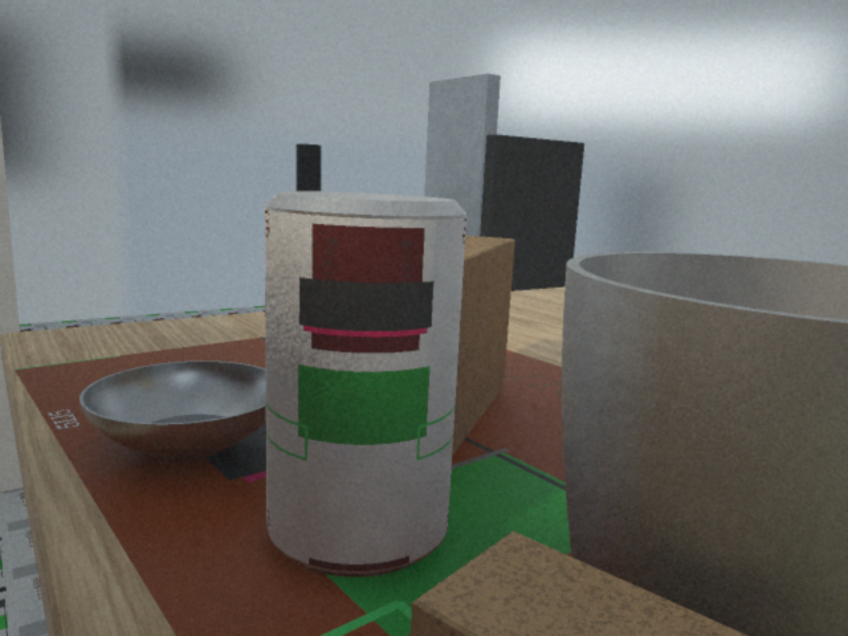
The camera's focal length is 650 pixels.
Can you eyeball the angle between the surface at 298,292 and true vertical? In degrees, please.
0
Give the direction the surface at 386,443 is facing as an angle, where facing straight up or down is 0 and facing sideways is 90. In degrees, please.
90
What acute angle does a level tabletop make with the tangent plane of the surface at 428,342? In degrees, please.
90
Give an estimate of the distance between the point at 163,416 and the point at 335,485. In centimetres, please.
15.7
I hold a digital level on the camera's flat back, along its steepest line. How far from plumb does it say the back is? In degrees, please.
12
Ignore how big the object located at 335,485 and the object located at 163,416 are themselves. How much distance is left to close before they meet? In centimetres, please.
3.2
